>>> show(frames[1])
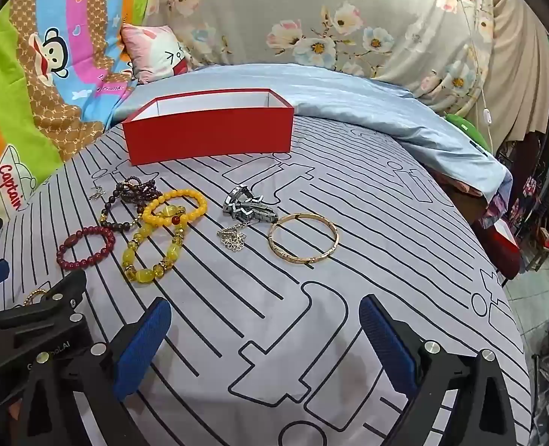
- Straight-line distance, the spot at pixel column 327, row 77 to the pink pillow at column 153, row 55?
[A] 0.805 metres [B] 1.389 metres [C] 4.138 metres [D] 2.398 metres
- [A]
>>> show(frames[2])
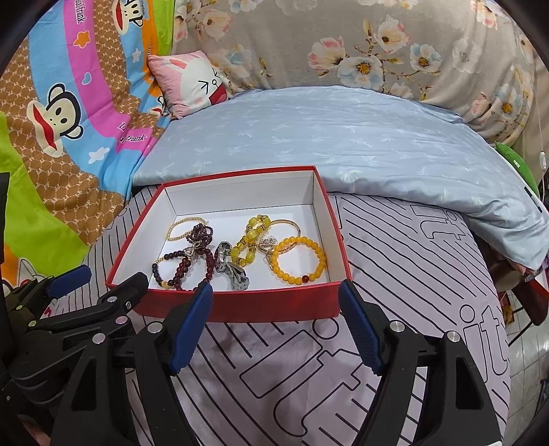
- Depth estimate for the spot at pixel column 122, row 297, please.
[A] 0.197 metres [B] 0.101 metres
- [B]
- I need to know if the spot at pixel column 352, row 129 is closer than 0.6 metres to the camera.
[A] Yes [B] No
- [A]
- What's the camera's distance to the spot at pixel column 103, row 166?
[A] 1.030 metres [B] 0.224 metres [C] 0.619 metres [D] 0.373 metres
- [D]
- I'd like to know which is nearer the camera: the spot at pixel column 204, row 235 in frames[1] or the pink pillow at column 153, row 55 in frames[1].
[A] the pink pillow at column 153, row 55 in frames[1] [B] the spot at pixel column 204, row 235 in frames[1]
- [B]
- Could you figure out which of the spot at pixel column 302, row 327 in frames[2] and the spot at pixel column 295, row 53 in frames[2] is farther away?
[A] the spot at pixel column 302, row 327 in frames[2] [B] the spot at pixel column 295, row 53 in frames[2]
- [B]
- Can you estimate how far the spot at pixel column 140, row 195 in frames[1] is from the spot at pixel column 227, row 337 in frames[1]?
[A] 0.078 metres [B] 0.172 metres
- [B]
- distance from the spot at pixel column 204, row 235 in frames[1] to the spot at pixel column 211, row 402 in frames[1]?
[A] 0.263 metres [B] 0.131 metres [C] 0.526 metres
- [B]
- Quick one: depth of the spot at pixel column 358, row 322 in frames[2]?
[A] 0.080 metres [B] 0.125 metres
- [A]
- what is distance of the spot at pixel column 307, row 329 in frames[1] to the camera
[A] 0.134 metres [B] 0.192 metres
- [A]
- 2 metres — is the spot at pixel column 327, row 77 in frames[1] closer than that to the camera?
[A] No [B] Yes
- [B]
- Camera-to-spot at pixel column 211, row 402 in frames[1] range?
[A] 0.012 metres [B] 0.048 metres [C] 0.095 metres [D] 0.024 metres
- [C]
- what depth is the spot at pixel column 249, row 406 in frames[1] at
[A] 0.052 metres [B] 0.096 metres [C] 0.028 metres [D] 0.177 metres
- [B]
